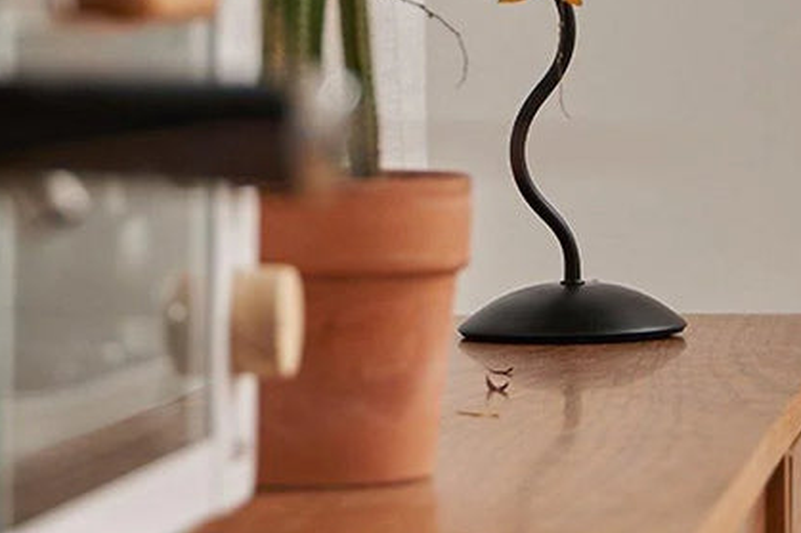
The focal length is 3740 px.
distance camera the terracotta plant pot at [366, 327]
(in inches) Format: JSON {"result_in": 62.1}
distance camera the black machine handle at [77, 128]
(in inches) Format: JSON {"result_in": 41.0}
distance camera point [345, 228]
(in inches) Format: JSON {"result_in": 61.7}
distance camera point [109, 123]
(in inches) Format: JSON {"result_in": 40.9}
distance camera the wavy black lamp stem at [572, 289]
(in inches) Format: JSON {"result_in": 87.2}
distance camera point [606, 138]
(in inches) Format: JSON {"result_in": 115.5}
